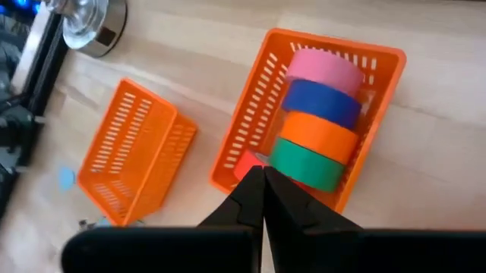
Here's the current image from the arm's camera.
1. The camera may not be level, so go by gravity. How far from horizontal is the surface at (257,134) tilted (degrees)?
77
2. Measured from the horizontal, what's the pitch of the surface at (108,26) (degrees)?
79
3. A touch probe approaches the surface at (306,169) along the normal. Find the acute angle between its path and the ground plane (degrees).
74
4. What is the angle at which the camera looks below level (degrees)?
62
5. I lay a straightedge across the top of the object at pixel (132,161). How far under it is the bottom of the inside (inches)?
2.1
